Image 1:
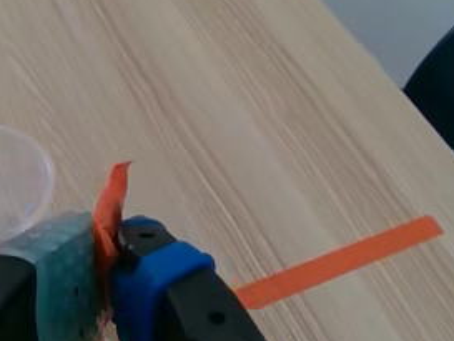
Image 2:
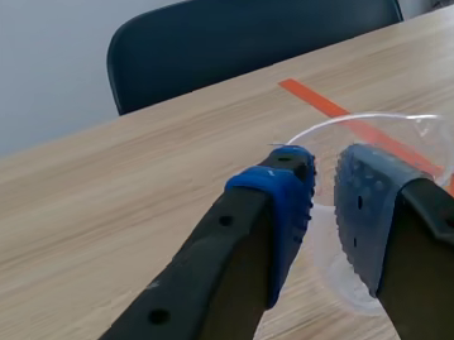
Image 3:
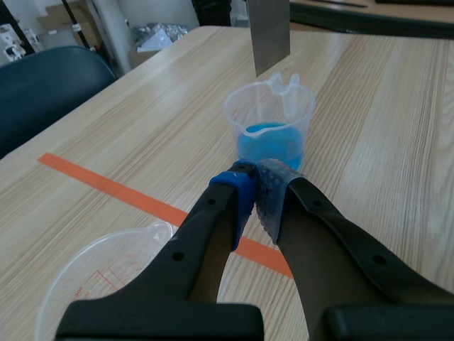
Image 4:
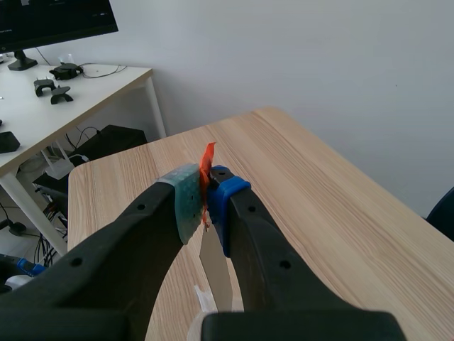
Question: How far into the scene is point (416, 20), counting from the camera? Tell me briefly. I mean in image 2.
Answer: 691 mm.

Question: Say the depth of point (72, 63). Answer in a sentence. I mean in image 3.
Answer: It's about 570 mm away.

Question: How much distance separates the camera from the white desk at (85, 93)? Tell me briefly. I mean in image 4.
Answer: Roughly 1075 mm from the viewpoint.

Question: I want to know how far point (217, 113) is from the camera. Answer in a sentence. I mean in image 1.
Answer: The camera is 582 mm from point (217, 113).

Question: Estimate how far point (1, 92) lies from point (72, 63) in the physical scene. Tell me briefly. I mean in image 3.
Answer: Estimated: 138 mm.

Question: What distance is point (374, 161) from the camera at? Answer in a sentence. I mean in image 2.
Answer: That's 134 mm.

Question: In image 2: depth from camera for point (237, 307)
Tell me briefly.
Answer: Depth: 105 mm.

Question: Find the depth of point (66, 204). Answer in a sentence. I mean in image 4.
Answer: Its depth is about 1081 mm.

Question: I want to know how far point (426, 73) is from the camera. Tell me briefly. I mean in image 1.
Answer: 705 mm.

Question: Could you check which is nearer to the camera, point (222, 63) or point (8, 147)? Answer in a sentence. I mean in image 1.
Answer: Point (8, 147) is in front.

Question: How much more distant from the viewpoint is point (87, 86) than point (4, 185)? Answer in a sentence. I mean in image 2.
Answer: Point (87, 86) is farther by 1308 mm.

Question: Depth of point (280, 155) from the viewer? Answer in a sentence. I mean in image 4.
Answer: I'd say 668 mm.

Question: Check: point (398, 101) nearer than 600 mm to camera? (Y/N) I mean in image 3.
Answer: Y.

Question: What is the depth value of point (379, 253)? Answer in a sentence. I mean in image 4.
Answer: Its depth is about 455 mm.

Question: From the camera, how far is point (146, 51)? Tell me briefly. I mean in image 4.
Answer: Depth: 1197 mm.

